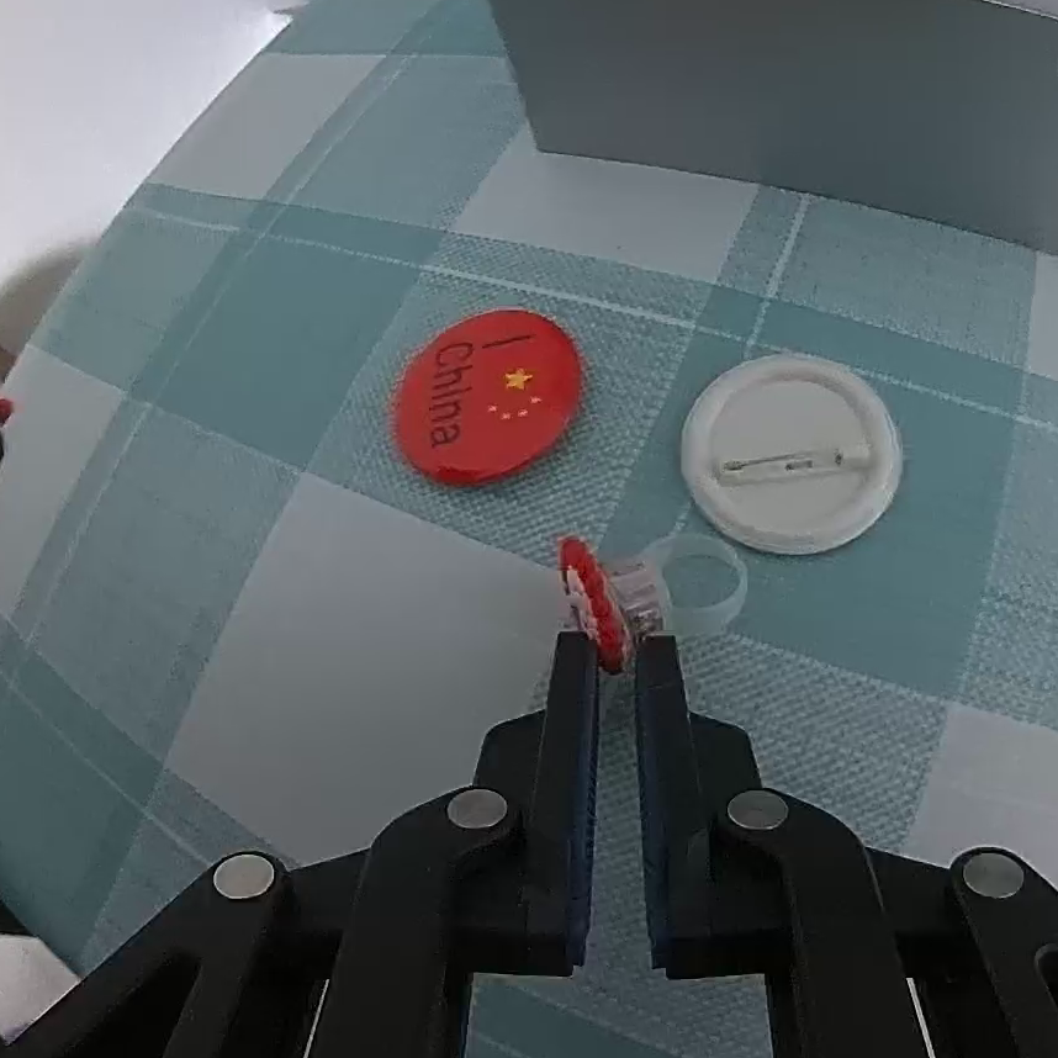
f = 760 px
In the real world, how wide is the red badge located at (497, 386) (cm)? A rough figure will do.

4

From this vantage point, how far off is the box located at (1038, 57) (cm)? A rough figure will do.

11

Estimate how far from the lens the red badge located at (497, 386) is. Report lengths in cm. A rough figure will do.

16

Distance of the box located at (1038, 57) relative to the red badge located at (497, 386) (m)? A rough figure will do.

0.13

